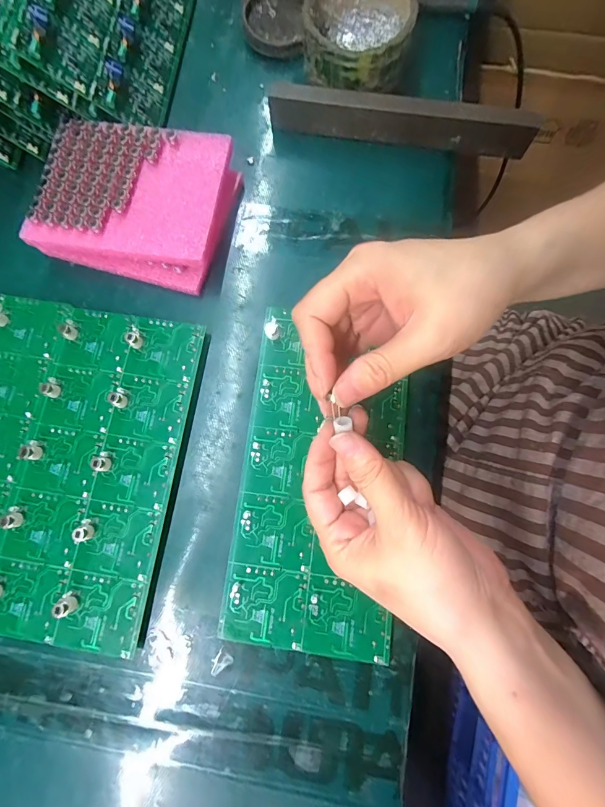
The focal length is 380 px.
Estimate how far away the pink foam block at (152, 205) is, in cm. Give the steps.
Edge pixels: (44, 169), (229, 218)
True size ~ 15.2 cm
Size in the image = sqrt((229 - 44)**2 + (218 - 169)**2) = 191 px
Depth = focal length * true size / size in the image = 380 * 15.2 / 191 = 30.2 cm
